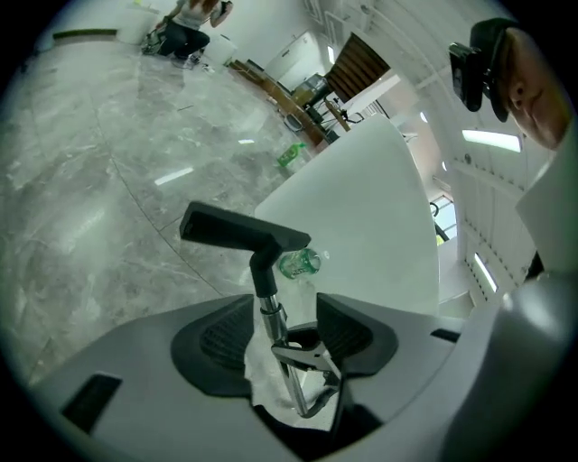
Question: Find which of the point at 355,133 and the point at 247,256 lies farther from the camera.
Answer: the point at 247,256

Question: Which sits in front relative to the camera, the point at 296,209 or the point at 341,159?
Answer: the point at 341,159

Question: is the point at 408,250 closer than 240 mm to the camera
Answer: no

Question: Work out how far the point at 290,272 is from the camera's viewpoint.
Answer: around 532 mm

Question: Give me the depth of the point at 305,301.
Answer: around 577 mm

